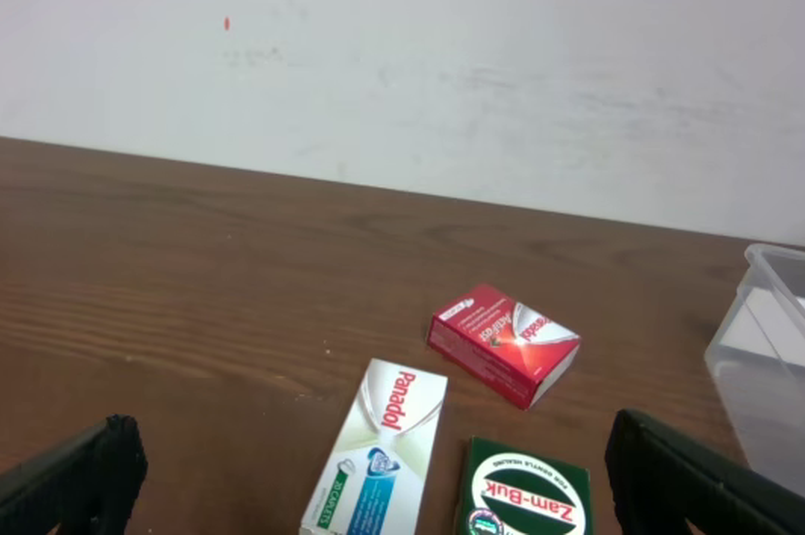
Is the small dark green cardboard box at column 522, row 488 higher or lower than the gripper's aim point in the wrist camera, and by what distance? Tell me briefly. Approximately 140 millimetres down.
Where's the red Panadol box at column 489, row 333 relative to the claw, left or right? Tell me briefly. From what I can see, right.
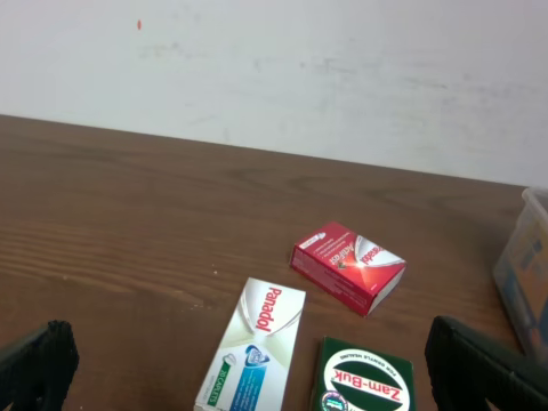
Is the small dark green cardboard box at column 362, row 376 higher or lower than the gripper's aim point in the wrist camera, and by what distance? Tell me briefly. Approximately 141 millimetres down.
Where's the small dark green cardboard box at column 362, row 376 relative to the claw, left or right? Tell me briefly. From what I can see, right.
